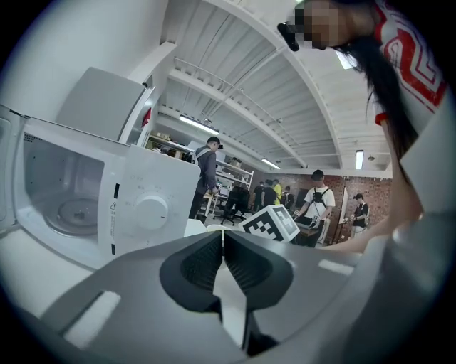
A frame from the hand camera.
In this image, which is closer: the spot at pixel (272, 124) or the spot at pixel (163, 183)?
The spot at pixel (163, 183) is the nearer one.
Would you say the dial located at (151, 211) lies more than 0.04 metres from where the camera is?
yep
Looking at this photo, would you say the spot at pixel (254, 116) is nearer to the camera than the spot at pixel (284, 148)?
yep
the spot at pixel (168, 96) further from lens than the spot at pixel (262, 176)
nope
